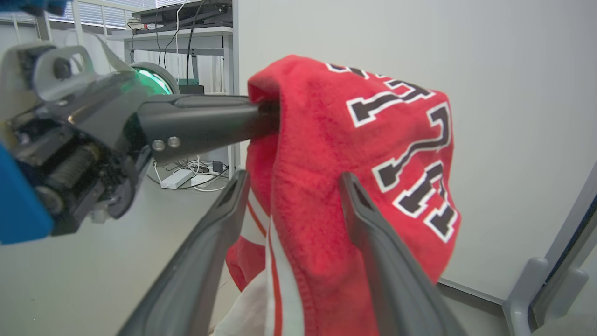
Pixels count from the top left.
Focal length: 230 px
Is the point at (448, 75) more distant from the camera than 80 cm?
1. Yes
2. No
2. No
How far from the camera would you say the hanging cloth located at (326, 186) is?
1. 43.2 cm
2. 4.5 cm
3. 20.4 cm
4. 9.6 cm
4. 9.6 cm
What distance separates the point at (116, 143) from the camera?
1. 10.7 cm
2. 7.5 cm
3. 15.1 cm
2. 7.5 cm
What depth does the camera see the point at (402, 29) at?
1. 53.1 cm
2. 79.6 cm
1. 53.1 cm
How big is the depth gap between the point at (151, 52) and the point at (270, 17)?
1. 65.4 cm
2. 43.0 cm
1. 65.4 cm
